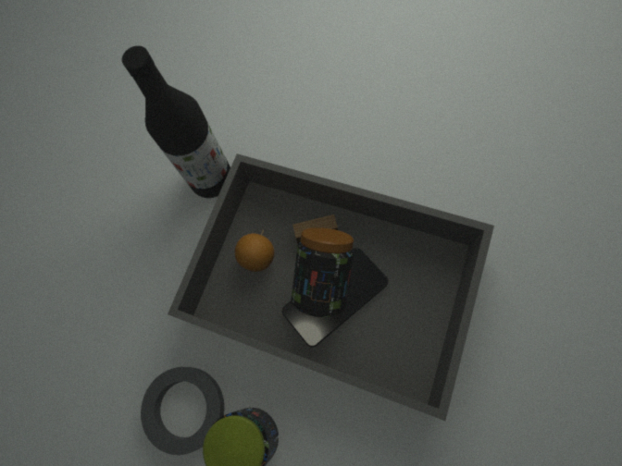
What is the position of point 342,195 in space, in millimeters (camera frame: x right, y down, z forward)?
(46, -55, 661)

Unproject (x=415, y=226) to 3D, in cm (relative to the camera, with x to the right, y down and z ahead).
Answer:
(15.5, -1.0, 68.0)

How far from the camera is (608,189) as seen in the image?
701 mm

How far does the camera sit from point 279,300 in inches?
26.42

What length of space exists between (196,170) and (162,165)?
0.15 meters

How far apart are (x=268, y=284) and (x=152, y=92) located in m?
0.32

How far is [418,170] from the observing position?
0.73 meters

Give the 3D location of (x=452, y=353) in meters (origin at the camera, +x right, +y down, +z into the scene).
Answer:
(0.175, 0.151, 0.570)

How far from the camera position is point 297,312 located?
0.66 metres

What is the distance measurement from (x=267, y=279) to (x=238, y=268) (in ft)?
0.16

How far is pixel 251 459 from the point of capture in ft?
1.62

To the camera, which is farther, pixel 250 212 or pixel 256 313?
pixel 250 212

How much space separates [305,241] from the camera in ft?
1.90

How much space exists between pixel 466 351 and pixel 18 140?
0.85m

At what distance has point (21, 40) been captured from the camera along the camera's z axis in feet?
2.85

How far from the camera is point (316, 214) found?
0.71m

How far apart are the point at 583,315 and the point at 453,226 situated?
217 mm

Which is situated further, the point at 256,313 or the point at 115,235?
the point at 115,235

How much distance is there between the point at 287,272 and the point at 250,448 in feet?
0.86

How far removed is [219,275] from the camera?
2.258 feet
